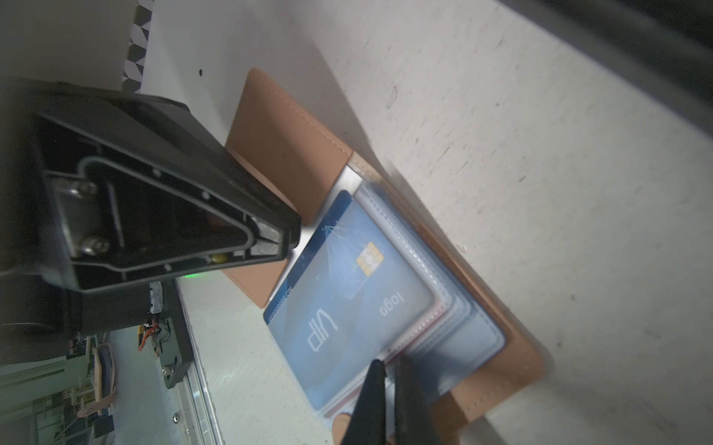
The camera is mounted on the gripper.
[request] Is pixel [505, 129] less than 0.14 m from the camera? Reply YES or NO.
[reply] YES
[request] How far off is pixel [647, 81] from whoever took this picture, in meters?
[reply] ~0.06 m
